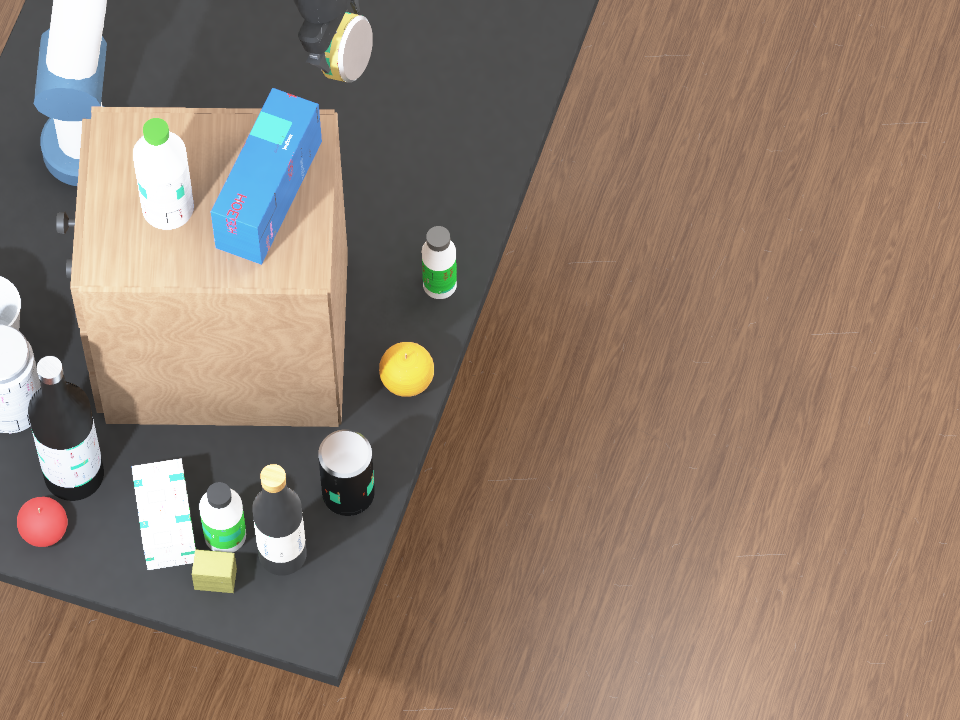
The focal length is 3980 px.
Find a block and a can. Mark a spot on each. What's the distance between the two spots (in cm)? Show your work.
Block: pixel (214, 571), depth ≈ 490.0 cm
Can: pixel (346, 472), depth ≈ 488.0 cm
Offset across the image ≈ 20.4 cm
Depth offset = 490.0 - 488.0 = 2.0 cm
Straight-line distance = sqrt(offset across the image^2 + depth offset^2) = sqrt(20.4^2 + 2.0^2) = 20.5 cm
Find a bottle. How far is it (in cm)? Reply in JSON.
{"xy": [439, 264], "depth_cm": 504.1}
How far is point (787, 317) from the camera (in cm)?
584.4
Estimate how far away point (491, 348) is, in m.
5.824
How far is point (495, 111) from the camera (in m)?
5.248
